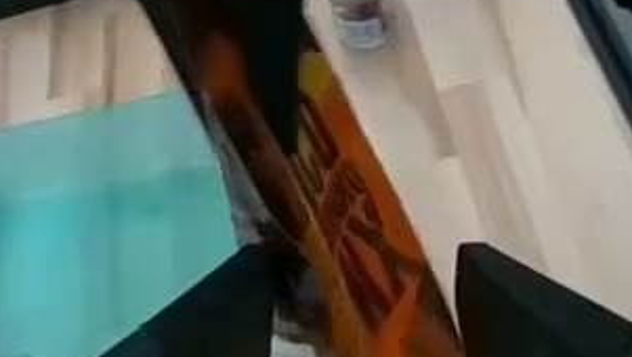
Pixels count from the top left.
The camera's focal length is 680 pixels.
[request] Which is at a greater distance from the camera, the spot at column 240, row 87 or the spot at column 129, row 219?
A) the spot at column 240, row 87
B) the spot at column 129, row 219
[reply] B
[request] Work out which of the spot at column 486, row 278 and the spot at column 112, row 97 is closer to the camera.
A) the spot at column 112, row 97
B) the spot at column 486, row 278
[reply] B
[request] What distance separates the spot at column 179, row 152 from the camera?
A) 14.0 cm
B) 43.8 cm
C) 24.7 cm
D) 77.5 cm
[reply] B
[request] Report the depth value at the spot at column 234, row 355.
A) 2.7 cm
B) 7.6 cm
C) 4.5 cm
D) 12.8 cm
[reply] B
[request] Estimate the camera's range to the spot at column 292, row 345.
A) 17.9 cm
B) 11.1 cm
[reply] B
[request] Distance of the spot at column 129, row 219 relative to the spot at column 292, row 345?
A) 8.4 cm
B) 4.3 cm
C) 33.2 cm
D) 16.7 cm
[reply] C
